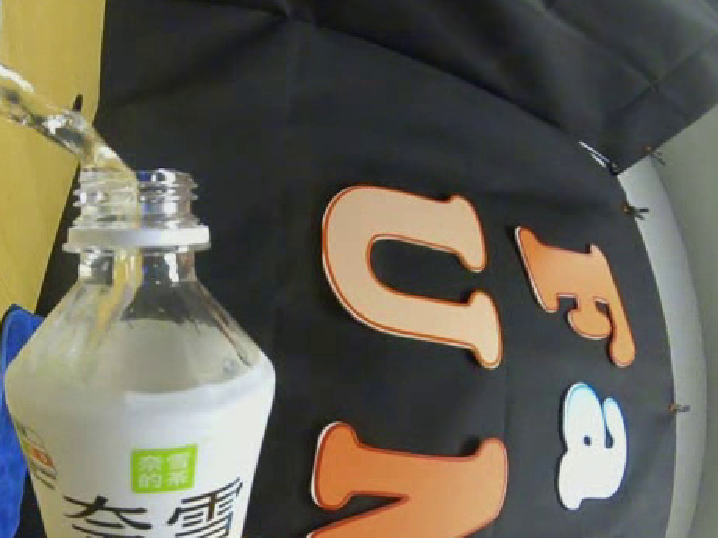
In three-dimensional space, how far apart are the spot at (506, 286) and the spot at (99, 393)?
A) 799 millimeters
B) 3795 millimeters
C) 1343 millimeters
D) 2258 millimeters
Answer:
A
Distance of the spot at (195, 395) relative to the spot at (145, 529)?
A) 31 millimeters
B) 18 millimeters
Answer:
A
Pick the nearer of the spot at (145, 529) and the spot at (0, 211).
A) the spot at (145, 529)
B) the spot at (0, 211)
Answer:
A
Say the depth of the spot at (506, 286).
A) 439 millimeters
B) 237 millimeters
C) 128 millimeters
D) 812 millimeters
Answer:
D
What's the camera depth reading for the spot at (252, 176)?
A) 666 millimeters
B) 1187 millimeters
Answer:
A
